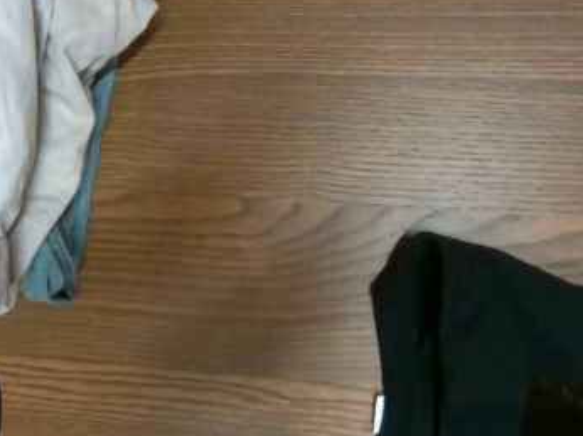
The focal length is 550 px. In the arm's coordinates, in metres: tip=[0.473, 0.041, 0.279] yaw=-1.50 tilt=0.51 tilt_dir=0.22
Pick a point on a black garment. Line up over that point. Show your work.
Black garment: at (489, 327)
Where the gripper would land: (296, 271)
Gap right in the image ≈ 0.126 m
Gap up in the image ≈ -0.034 m
Image right, in the arm's axes = (cos(yaw), sin(yaw)) = (cos(-1.50), sin(-1.50)) = (0.071, -0.997)
Image up, in the arm's axes = (-sin(yaw), cos(yaw)) = (0.997, 0.071)
Move = gap right · image right + gap up · image up = 0.126 · (0.071, -0.997) + (-0.034) · (0.997, 0.071) = (-0.025, -0.128) m
Target = tip + move = (0.473, 0.041) + (-0.025, -0.128) = (0.448, -0.087) m
Distance to move = √((-0.025)² + (-0.128)²) = 0.130 m
Already lined up (within 0.02 m)? 0.130 ≥ 0.02, so no
